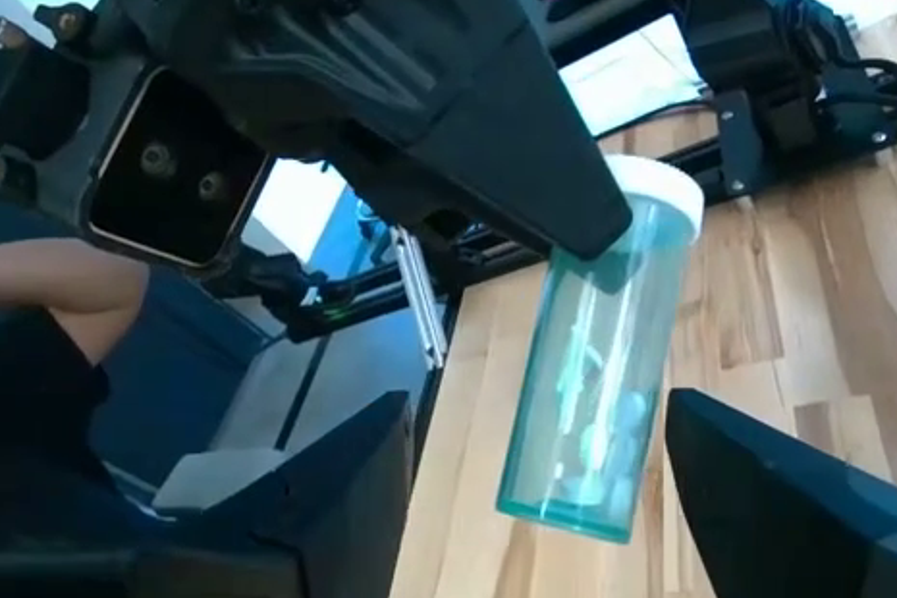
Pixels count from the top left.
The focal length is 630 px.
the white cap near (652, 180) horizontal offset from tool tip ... 0.8 inches to the right
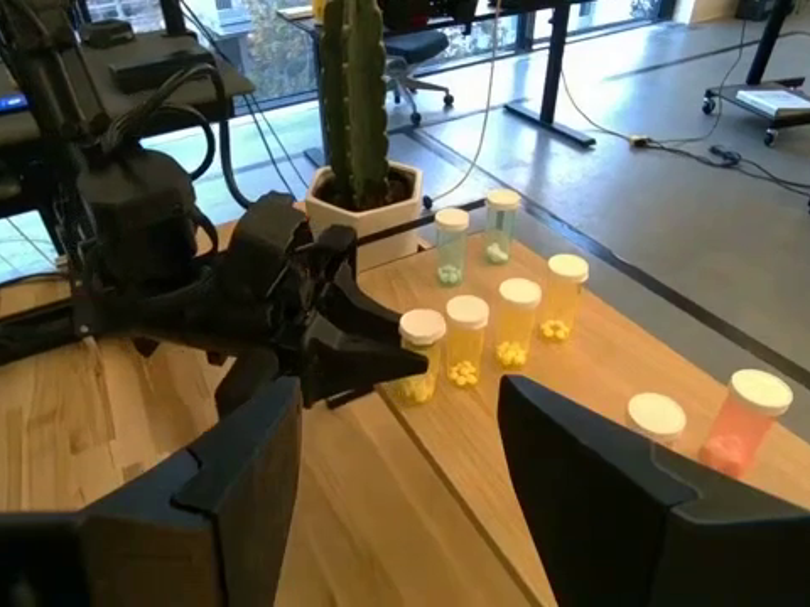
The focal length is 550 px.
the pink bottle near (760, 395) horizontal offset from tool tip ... 7.6 inches to the right
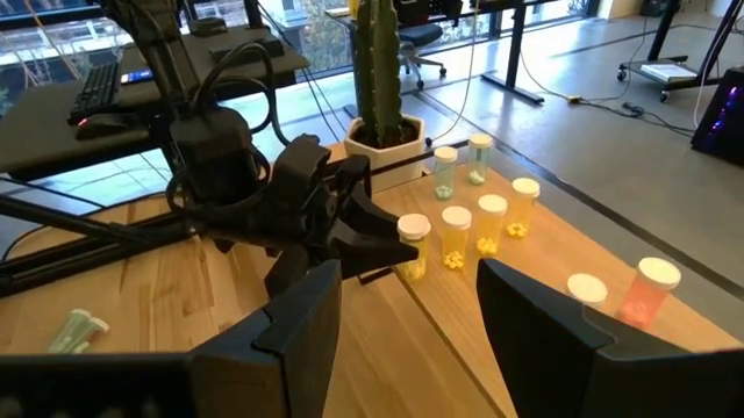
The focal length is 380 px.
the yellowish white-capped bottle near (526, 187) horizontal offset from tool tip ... 5.3 inches to the right
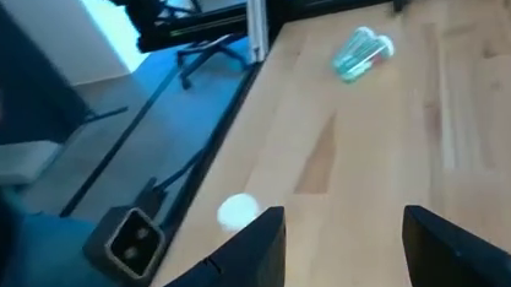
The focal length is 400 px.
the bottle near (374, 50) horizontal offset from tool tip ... 2.3 inches to the right
